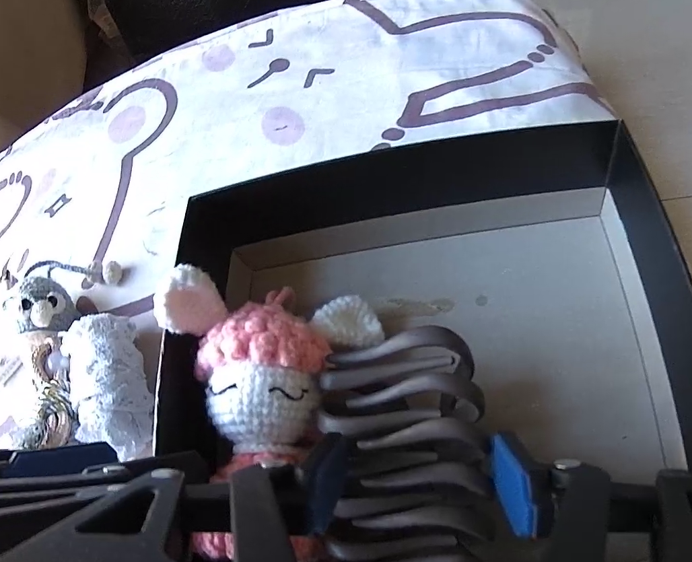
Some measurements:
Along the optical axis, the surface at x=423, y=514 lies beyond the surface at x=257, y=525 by 2.1 inches.
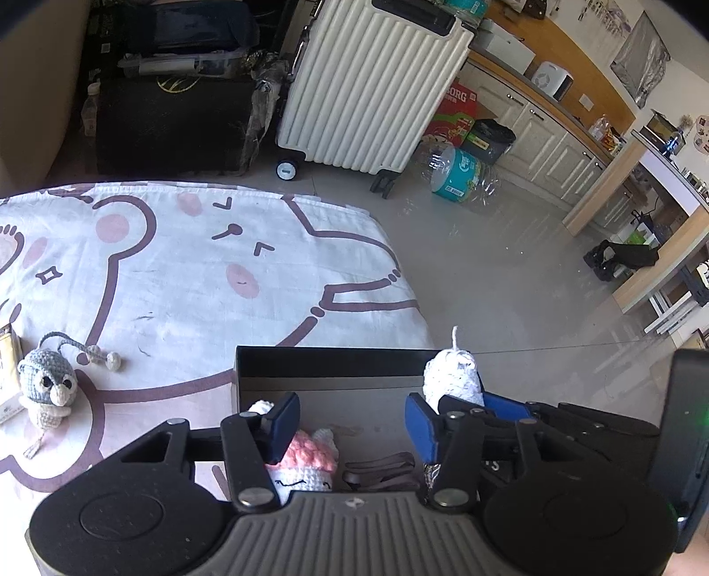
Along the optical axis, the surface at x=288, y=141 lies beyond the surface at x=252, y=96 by 6.0 inches.
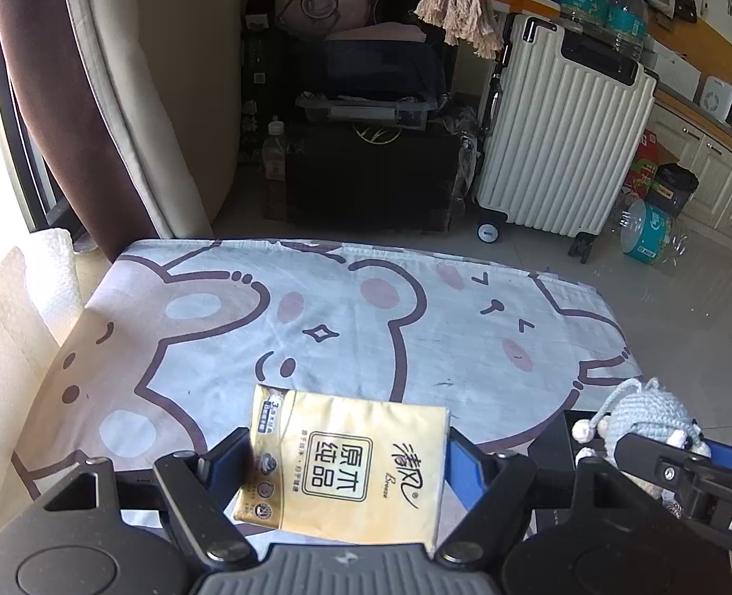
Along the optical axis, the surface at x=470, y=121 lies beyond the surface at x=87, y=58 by 22.6 inches.
